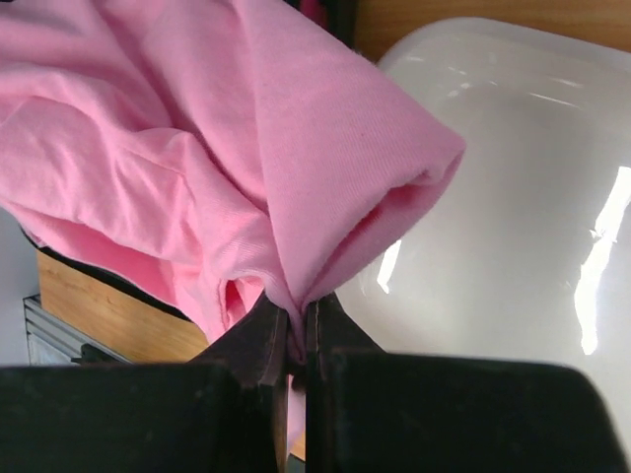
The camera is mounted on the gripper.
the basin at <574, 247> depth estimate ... 31.8 cm.
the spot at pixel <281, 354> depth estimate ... 8.1 cm.
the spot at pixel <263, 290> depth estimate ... 12.0 cm.
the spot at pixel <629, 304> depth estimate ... 30.7 cm.
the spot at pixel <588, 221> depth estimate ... 31.0 cm.
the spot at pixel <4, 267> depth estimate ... 76.5 cm.
